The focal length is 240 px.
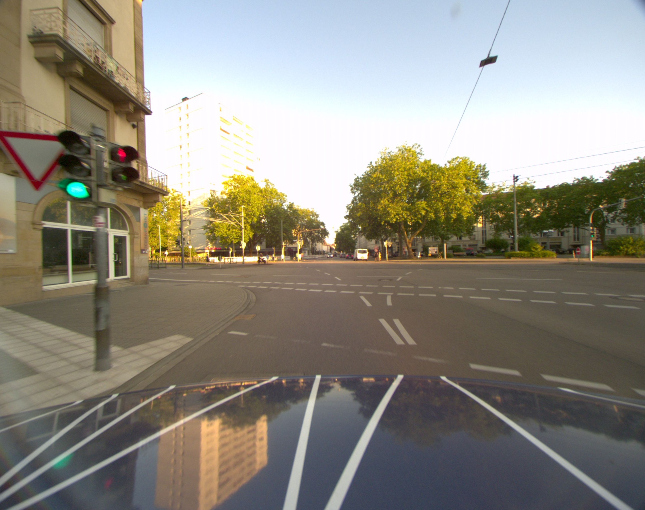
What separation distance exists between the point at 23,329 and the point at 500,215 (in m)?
85.0

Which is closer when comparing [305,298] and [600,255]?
[305,298]

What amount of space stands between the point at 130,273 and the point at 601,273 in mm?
23450

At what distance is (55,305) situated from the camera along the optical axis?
7273mm

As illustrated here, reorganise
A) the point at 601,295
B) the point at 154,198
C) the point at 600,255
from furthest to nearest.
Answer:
1. the point at 600,255
2. the point at 154,198
3. the point at 601,295

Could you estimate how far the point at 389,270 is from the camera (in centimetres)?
1872

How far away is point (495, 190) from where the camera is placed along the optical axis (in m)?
62.4

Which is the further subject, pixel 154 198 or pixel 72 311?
pixel 154 198

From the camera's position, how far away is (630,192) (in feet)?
182

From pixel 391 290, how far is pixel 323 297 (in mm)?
2852

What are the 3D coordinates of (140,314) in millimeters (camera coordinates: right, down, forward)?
(-4996, 1634, 6563)

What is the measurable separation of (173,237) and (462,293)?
72.1 m

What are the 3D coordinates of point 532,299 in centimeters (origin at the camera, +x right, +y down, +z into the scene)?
(640, 136, 754)

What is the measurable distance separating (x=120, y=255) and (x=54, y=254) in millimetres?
2644

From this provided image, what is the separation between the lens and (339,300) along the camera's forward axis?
8317 millimetres

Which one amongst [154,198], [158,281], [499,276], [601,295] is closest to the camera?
[601,295]

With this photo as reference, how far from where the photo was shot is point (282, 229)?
54.3 m

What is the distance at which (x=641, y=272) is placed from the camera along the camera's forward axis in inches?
528

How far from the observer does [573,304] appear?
6.81 meters

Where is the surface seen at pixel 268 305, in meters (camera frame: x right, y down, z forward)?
(-1.82, 1.68, 8.10)

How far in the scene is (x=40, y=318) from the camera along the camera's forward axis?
19.6 feet

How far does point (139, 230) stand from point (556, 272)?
2252cm

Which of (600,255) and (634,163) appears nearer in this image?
(600,255)
